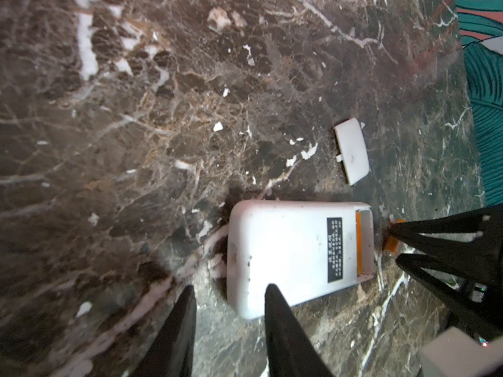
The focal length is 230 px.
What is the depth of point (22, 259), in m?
0.08
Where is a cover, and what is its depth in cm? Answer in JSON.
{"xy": [352, 154], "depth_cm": 19.3}
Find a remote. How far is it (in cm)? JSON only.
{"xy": [294, 255], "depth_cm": 12.6}
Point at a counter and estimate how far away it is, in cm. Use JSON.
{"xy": [86, 128], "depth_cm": 9.2}
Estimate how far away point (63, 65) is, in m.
0.09
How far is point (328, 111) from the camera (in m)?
0.19
